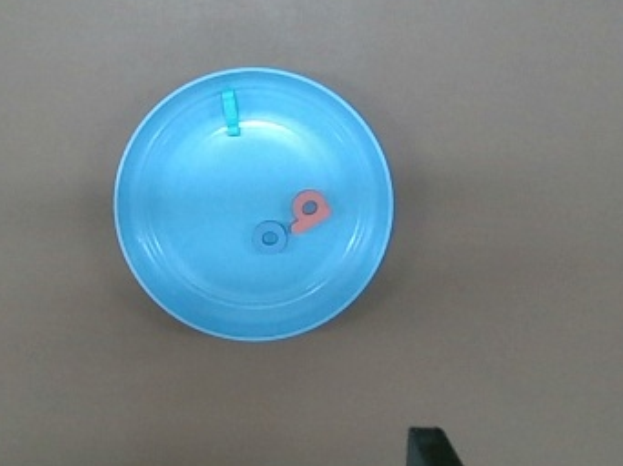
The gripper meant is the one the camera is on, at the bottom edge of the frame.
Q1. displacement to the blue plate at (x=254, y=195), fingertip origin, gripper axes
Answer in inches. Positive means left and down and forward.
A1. (-0.6, -0.7, 14.1)

